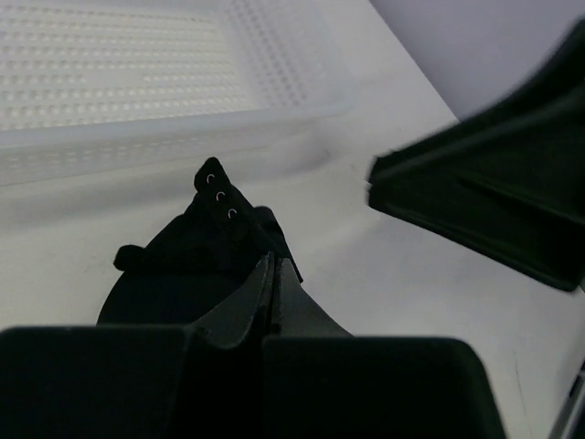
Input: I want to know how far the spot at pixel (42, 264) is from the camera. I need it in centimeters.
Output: Roughly 25.4 cm.
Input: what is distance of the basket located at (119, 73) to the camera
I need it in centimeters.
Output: It's roughly 34.0 cm from the lens.
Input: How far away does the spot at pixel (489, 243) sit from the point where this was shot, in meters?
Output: Somewhere near 0.138 m.
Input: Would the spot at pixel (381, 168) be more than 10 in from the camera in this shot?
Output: No
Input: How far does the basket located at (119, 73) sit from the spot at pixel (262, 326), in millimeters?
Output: Best guess: 347 mm.
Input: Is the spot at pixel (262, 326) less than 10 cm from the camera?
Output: Yes
